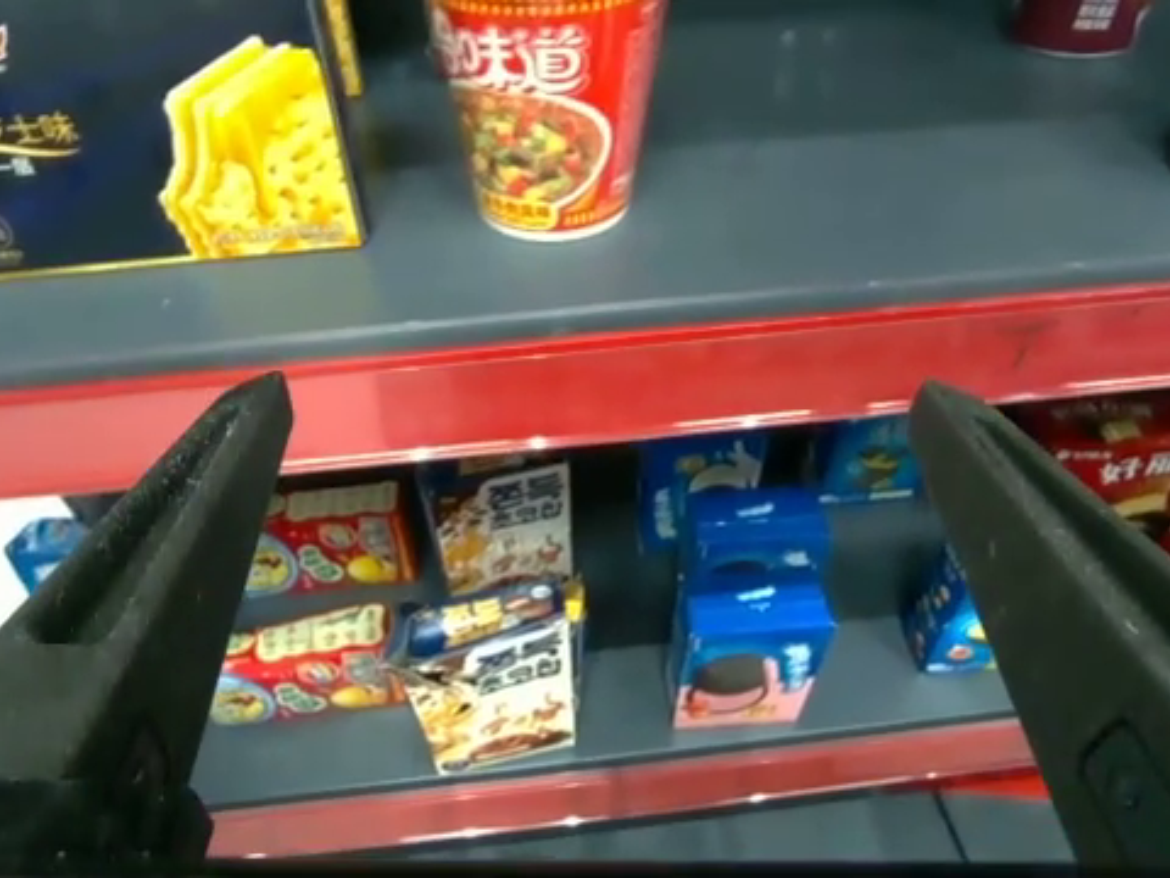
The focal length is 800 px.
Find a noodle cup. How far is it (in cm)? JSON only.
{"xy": [544, 59], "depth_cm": 26.5}
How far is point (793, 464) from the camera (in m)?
0.72
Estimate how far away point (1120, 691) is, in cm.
7.8
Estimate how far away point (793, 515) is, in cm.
57.8
